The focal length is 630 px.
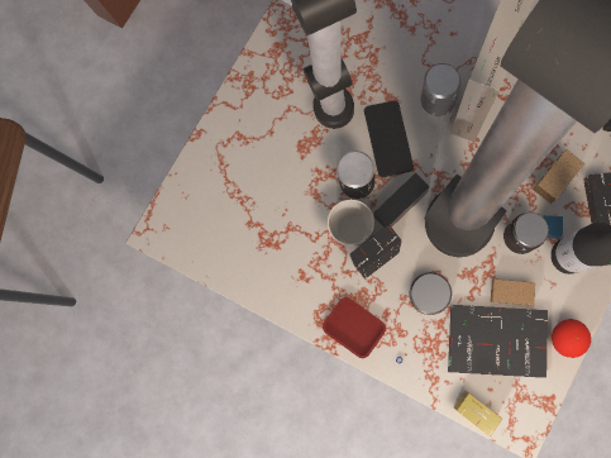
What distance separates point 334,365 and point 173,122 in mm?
904

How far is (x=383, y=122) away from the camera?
1324 mm

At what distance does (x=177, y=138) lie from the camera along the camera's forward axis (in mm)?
2033

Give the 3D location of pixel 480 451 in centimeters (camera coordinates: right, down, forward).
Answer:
(50.6, 64.7, 176.8)

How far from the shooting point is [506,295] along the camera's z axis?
1.216 m

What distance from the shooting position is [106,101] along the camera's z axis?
81.88 inches

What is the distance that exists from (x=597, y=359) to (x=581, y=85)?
4.779 feet

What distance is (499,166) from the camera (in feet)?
2.683

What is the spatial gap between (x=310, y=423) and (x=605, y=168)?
3.596 feet

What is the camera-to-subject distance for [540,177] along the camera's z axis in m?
1.273

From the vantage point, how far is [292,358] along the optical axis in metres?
1.878

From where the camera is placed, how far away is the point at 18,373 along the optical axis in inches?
77.44

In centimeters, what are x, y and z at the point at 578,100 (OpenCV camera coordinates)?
(25.8, -12.2, 56.6)

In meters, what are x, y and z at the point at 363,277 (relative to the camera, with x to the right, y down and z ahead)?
(0.119, 0.099, 1.270)

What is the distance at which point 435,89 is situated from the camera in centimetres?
121.8
